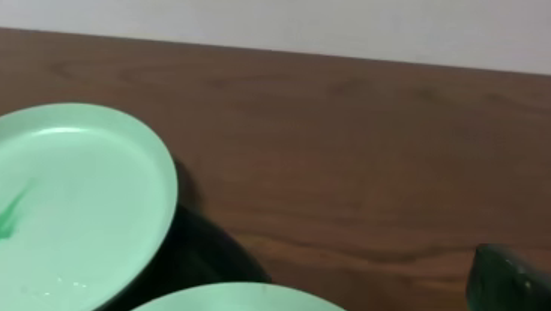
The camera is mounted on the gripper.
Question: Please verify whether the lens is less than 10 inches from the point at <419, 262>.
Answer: Nope

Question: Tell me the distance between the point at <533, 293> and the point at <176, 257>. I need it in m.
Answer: 0.254 metres

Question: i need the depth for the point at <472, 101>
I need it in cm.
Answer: 52.1 centimetres

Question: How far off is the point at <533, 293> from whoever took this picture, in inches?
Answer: 3.5 inches

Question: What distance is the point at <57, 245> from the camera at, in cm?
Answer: 30.0 centimetres

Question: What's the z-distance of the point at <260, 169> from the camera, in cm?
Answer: 40.5 centimetres

